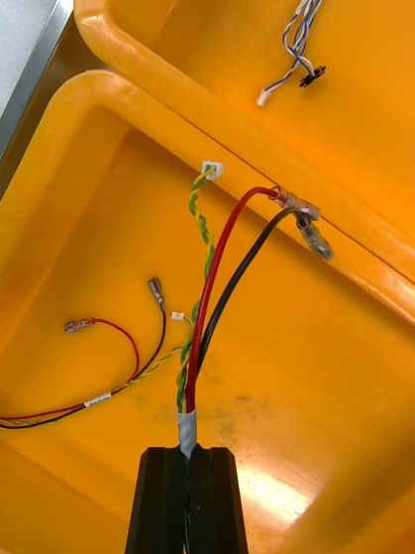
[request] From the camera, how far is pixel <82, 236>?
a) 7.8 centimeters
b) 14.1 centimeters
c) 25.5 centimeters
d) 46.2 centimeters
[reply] c)
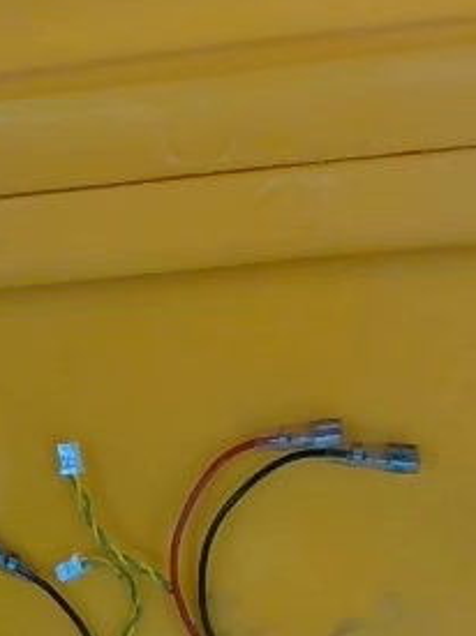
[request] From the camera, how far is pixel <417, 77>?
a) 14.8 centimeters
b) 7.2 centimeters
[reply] a)
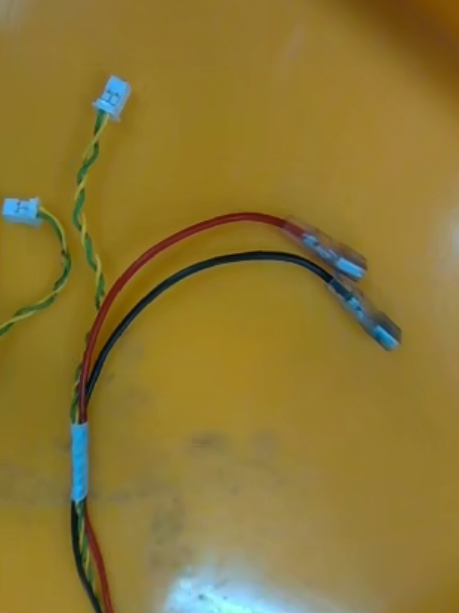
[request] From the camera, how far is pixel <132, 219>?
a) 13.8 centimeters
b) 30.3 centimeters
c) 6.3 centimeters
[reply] a)
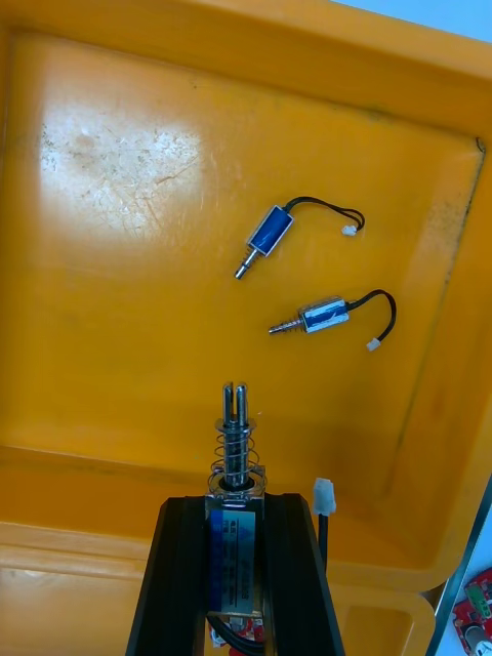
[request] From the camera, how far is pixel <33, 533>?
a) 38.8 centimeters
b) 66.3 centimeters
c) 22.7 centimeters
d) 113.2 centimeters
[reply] c)
